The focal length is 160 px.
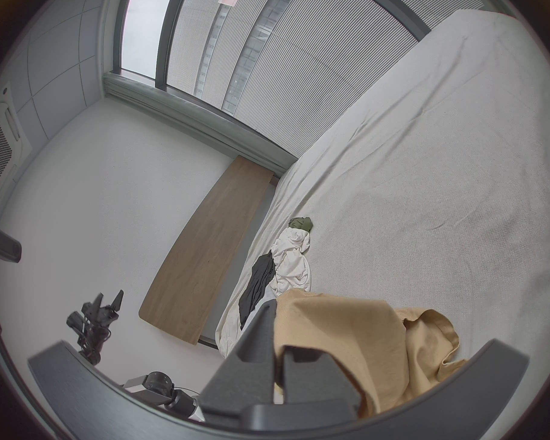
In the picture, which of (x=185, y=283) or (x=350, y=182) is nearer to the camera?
(x=350, y=182)

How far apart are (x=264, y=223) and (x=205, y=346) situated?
943 millimetres

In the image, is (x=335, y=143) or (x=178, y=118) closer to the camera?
(x=335, y=143)

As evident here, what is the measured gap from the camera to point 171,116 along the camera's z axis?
114.6 centimetres

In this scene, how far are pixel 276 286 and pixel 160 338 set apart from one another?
0.930m

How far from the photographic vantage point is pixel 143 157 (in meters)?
1.054

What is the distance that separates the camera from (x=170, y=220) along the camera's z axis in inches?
39.16

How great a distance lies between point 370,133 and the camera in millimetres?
449

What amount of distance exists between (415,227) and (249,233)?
1.104m

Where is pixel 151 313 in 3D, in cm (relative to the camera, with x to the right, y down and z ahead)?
(-72.5, 54.9, 68.1)

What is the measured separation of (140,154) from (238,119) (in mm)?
942

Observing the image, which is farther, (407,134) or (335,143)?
(335,143)

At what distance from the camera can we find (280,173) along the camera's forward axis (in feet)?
4.806

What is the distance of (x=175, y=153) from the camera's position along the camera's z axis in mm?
1211

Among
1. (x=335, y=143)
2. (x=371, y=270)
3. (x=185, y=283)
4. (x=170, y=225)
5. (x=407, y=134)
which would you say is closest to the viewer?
(x=371, y=270)

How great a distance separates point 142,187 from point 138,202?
13.3 cm

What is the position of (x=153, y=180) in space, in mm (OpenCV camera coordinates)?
(-969, -313, 1032)

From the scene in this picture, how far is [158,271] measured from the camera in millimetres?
799

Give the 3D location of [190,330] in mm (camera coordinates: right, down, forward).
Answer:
(-502, 650, 736)

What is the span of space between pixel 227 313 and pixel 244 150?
1.280 metres

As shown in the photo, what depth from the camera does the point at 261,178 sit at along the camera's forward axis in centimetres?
141.9

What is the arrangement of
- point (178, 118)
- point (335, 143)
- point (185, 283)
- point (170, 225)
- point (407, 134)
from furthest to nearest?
point (178, 118) → point (170, 225) → point (185, 283) → point (335, 143) → point (407, 134)

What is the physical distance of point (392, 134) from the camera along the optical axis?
33.8cm
